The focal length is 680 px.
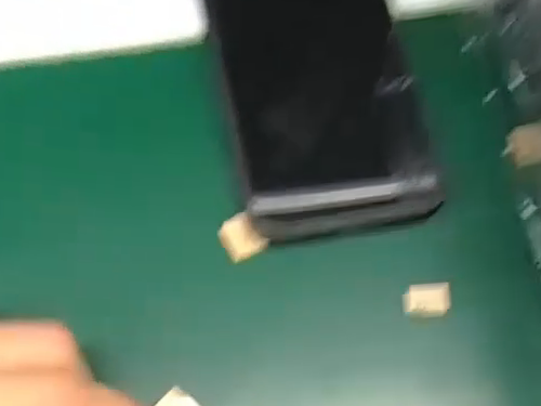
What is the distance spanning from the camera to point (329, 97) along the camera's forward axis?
28.3 cm

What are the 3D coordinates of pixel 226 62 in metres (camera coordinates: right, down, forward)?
(-0.018, -0.056, 0.279)

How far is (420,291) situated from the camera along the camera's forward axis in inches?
10.03

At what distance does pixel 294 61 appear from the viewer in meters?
0.29

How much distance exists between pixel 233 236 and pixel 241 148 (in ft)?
0.11

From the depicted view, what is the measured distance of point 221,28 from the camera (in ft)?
0.93

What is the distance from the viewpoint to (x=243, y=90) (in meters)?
0.28

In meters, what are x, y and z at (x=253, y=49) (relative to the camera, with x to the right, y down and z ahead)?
(-0.007, -0.061, 0.284)

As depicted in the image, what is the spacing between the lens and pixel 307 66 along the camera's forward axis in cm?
28.8

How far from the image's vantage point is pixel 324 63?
290mm

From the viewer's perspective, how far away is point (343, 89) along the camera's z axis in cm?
28.6

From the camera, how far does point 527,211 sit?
0.26 metres

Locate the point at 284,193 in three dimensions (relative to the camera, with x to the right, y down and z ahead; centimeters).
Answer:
(0.5, -0.3, 26.0)
